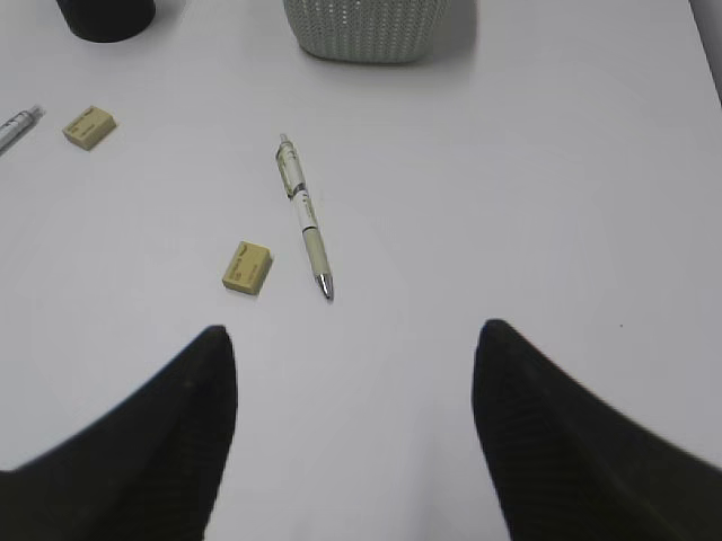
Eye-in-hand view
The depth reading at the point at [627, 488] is 64 millimeters.
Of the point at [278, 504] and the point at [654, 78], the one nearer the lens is the point at [278, 504].
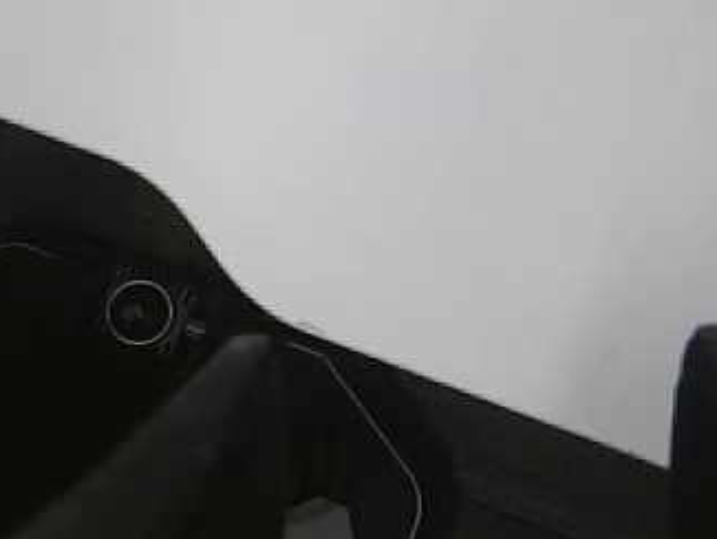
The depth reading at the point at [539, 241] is 277 millimeters.
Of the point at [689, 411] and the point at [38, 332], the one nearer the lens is the point at [689, 411].
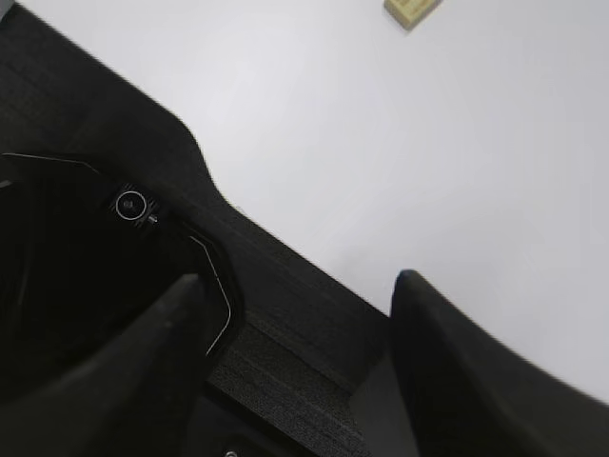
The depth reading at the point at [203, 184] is 947 millimeters.
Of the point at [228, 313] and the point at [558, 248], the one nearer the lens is the point at [558, 248].
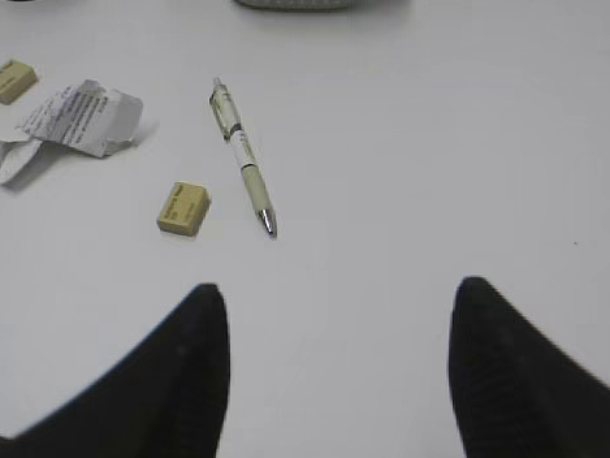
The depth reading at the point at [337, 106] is 472 millimeters.
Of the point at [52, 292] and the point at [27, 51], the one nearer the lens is the point at [52, 292].
